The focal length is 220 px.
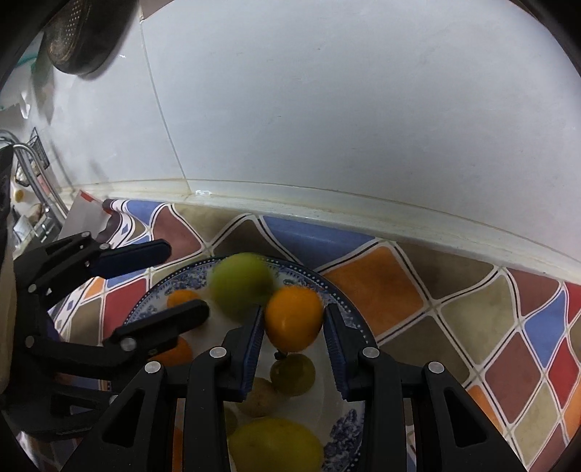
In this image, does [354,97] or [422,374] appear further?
[354,97]

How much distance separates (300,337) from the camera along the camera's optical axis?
0.105m

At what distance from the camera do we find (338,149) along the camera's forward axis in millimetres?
144

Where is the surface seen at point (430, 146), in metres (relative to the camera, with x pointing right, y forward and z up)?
(0.090, 0.116, 0.068)

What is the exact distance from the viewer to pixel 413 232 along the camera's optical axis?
156 mm

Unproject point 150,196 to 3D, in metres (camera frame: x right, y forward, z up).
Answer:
(-0.180, 0.235, 0.066)

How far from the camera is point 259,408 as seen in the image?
10.9 centimetres

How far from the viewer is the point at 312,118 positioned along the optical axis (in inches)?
5.19

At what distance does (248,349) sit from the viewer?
82 millimetres

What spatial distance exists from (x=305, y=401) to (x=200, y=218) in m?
0.185

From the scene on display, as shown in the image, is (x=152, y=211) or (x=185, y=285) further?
(x=152, y=211)

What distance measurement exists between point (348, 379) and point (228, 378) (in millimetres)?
42

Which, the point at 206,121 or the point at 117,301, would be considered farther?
the point at 117,301

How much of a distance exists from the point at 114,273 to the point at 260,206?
0.431 feet

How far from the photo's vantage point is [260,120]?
0.471ft

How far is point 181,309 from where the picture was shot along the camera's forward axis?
10.4cm

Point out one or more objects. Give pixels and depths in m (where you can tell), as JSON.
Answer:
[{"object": "yellow lemon", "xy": [276, 450]}, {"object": "orange fruit", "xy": [294, 320], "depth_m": 0.105}, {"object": "green apple", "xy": [242, 287], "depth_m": 0.136}, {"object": "blue-patterned white plate", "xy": [345, 301], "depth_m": 0.159}, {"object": "dark pan", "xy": [84, 40]}, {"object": "colourful diamond-patterned cloth", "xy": [472, 327], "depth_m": 0.136}]

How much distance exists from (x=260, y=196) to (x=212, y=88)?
0.107m
